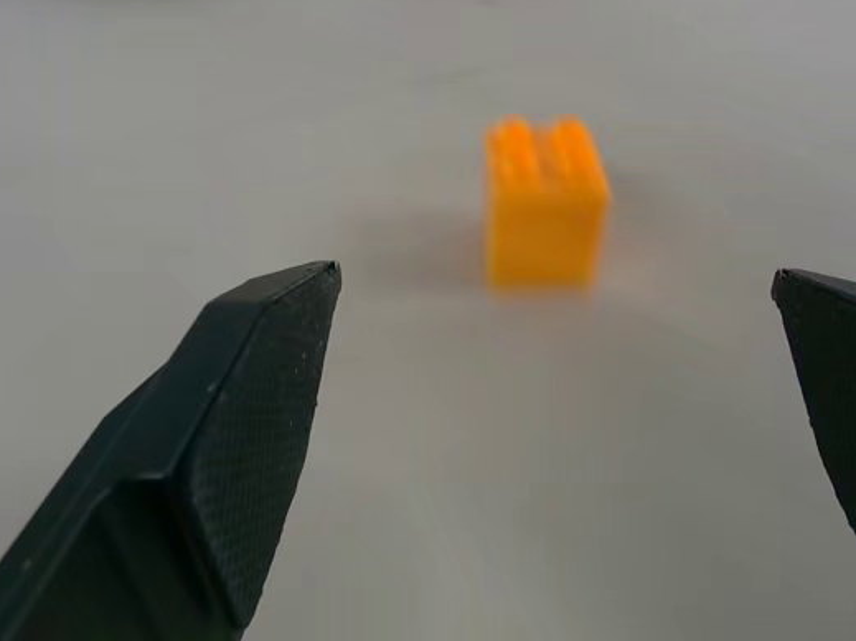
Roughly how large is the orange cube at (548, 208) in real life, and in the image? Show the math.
Physical size ≈ 4.8 cm
Endpoints: (548, 127), (548, 285)
Apparent size = 285 − 127 = 158 px
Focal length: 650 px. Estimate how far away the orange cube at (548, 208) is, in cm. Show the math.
Depth = focal length × physical size / apparent size = 650 × 4.8 / 158 = 19.7 cm
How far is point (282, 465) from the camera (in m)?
0.077
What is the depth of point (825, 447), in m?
0.087
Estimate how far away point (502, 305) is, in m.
0.190
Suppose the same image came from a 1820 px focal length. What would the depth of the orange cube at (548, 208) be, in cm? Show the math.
Depth = focal length × physical size / apparent size = 1820 × 4.8 / 158 = 55.3 cm
